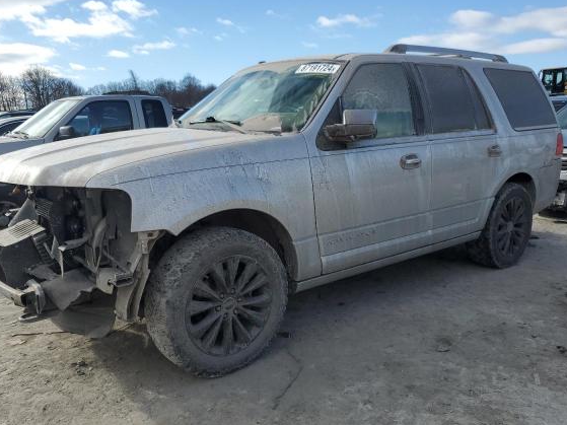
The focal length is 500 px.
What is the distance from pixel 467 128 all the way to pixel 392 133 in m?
0.99

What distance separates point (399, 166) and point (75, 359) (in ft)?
8.74

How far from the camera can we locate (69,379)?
3.08m

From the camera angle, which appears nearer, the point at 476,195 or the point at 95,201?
the point at 95,201

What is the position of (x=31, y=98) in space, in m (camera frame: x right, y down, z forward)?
(-39.75, -17.95, 78.47)

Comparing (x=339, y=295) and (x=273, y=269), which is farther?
(x=339, y=295)

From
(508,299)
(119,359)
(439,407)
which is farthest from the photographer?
(508,299)

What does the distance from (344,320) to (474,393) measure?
4.09ft

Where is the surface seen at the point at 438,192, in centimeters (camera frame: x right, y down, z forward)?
(127, -17, 409)

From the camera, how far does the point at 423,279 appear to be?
15.8 feet

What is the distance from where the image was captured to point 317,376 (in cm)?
304

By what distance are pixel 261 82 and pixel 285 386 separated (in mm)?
2316

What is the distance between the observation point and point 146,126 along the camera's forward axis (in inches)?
296

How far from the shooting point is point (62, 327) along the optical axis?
303 cm

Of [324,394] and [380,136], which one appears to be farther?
[380,136]

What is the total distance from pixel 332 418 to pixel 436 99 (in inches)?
108

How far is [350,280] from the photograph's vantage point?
4.83 meters

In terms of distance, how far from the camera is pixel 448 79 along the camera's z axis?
14.3 ft

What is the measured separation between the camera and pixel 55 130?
21.6 ft

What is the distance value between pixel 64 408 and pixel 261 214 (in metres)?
1.59

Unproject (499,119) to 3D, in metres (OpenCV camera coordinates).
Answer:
(2.02, -0.87, 4.68)

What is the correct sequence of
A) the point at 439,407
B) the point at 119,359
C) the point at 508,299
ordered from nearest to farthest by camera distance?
the point at 439,407 → the point at 119,359 → the point at 508,299

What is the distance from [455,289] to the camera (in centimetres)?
451
